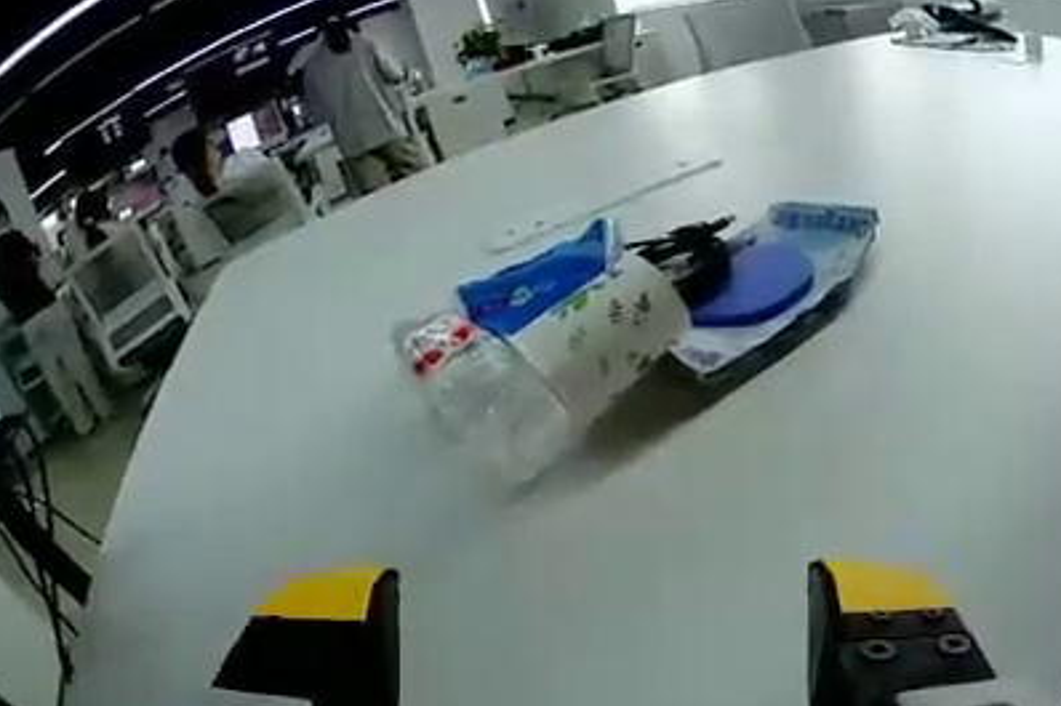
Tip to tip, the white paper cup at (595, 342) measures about 7.9 centimeters.
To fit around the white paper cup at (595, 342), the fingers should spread 5.0 centimeters.
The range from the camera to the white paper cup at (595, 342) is 27.1 centimeters.
